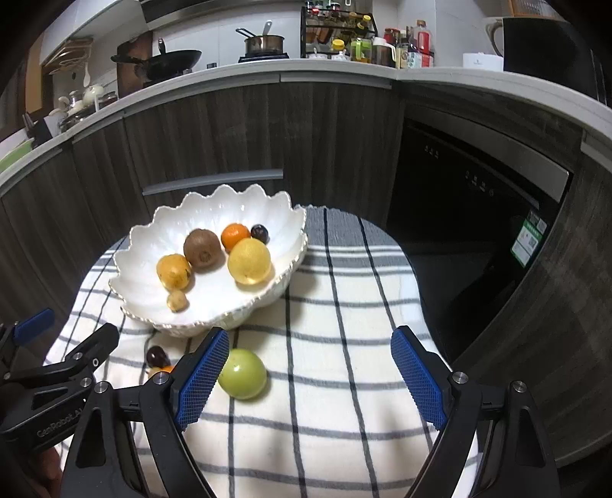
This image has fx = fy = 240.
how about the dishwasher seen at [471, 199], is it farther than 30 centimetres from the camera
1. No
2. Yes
2.
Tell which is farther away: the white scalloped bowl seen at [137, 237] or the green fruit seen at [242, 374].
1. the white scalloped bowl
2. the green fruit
1.
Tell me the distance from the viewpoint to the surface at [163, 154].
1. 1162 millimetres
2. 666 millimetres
2.
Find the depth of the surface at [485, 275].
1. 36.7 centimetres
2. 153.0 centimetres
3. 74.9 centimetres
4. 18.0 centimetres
1.
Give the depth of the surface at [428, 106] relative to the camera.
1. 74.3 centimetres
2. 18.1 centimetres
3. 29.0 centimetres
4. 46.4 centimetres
4.
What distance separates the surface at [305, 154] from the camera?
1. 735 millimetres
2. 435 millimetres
1.
